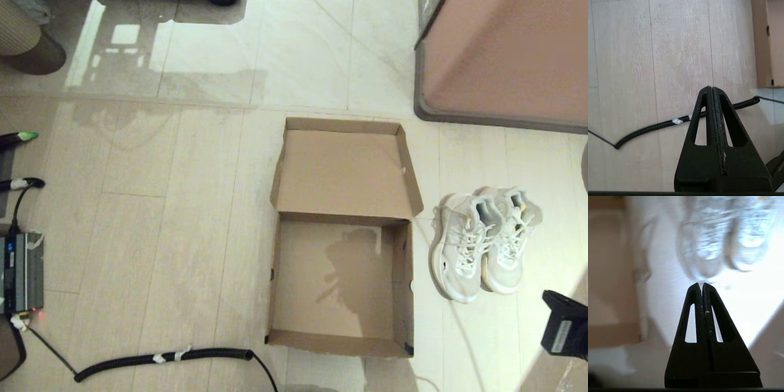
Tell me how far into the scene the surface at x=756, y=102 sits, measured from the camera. around 52.5 cm
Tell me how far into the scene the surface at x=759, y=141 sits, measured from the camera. around 59.6 cm
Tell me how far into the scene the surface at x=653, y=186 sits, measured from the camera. around 62.5 cm
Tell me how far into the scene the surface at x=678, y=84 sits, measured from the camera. around 62.3 cm
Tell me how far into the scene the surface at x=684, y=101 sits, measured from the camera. around 62.1 cm
